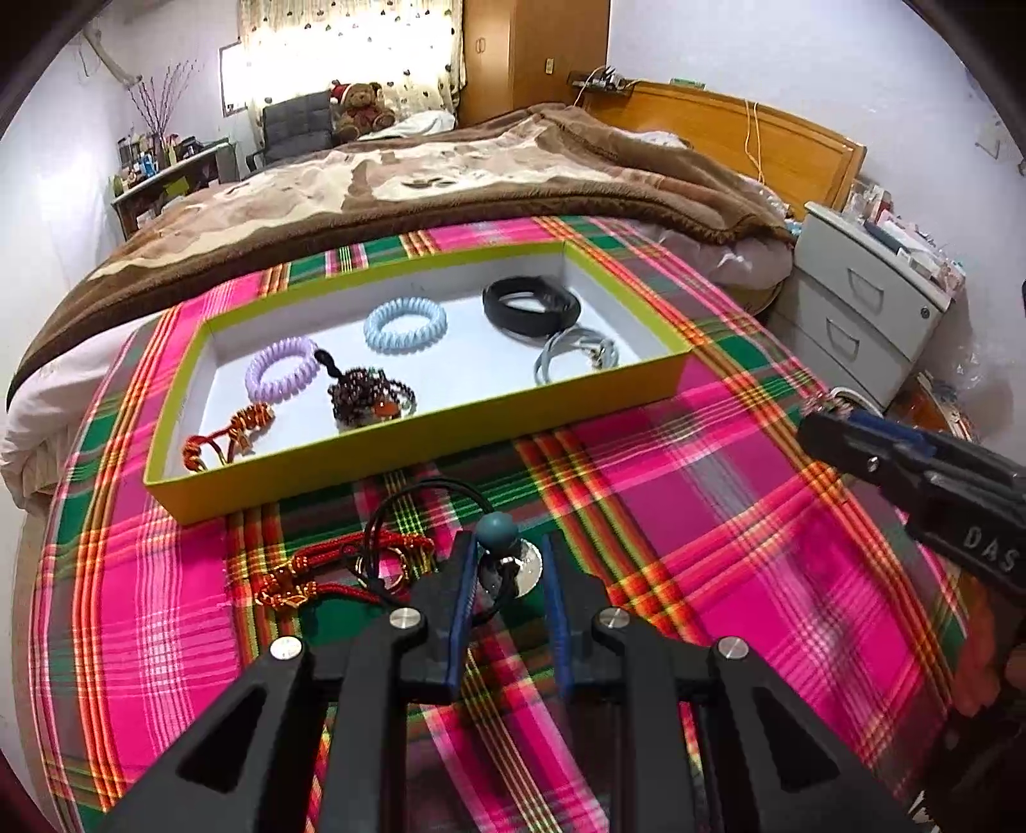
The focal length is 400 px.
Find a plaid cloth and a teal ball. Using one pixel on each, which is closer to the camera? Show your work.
Plaid cloth: at (692, 502), depth: about 16.6 cm
Teal ball: at (497, 530), depth: about 11.6 cm
Compare the depths: 11.6 < 16.6
Closer: teal ball
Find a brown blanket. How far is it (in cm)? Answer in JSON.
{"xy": [539, 160], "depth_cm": 99.8}
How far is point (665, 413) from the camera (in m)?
0.202
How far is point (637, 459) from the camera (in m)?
0.181
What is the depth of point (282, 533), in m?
0.148
